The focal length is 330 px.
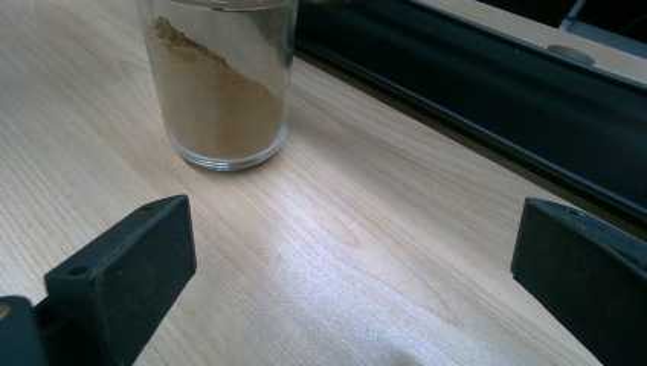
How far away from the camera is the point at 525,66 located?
0.248m

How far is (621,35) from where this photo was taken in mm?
1240

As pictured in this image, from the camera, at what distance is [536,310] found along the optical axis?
11.6 cm
